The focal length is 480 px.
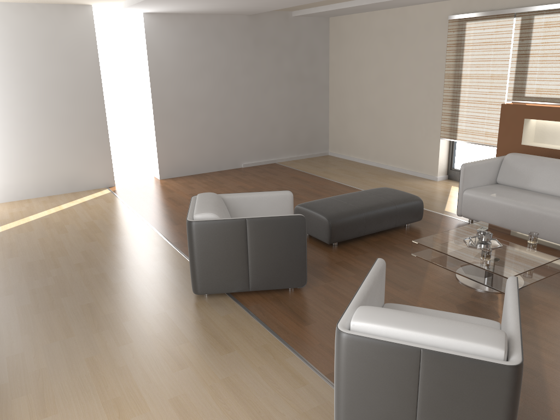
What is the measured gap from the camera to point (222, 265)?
3739 millimetres

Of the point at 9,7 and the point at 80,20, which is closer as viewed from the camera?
the point at 9,7

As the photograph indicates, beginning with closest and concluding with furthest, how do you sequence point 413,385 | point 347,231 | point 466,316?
1. point 413,385
2. point 466,316
3. point 347,231

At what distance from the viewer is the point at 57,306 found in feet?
12.4

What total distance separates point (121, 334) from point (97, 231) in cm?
240

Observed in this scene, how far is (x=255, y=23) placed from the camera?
317 inches

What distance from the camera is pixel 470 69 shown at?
21.2ft

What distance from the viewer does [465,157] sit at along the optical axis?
709 cm

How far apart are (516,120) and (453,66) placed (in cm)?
126

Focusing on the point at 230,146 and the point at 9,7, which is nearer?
the point at 9,7

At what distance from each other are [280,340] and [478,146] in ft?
16.1

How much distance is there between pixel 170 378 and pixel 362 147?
6.47 metres

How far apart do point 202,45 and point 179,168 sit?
78.7 inches

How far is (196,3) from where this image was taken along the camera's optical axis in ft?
20.1

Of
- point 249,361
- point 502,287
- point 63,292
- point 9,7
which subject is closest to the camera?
point 249,361

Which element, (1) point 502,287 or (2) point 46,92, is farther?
(2) point 46,92

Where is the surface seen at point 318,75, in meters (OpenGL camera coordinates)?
(0.71, 2.48, -8.94)

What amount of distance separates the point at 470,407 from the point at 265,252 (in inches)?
80.9

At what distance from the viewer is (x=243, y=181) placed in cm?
758

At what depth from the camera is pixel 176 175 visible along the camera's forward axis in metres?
7.96

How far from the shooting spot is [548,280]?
399 centimetres

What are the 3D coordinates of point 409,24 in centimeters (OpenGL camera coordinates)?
(193, 276, -722)

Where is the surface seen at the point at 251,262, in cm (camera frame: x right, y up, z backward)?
(-22, -41, -376)
